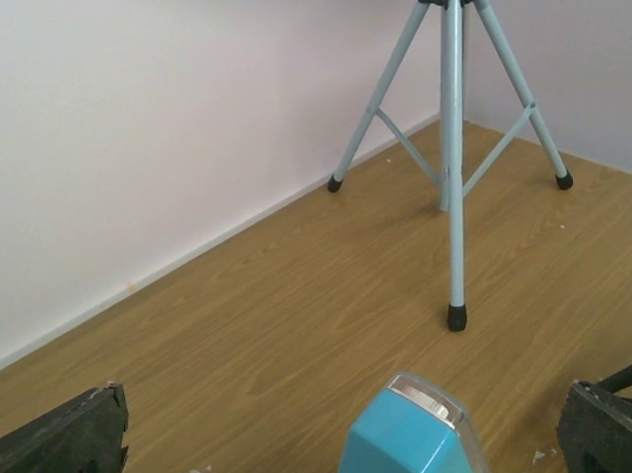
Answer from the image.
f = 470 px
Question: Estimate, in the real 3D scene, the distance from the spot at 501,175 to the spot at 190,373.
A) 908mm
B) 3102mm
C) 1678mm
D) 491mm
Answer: D

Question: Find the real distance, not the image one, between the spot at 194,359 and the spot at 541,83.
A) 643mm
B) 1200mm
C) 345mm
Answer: A

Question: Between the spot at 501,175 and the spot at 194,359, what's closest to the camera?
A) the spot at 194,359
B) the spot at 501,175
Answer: A

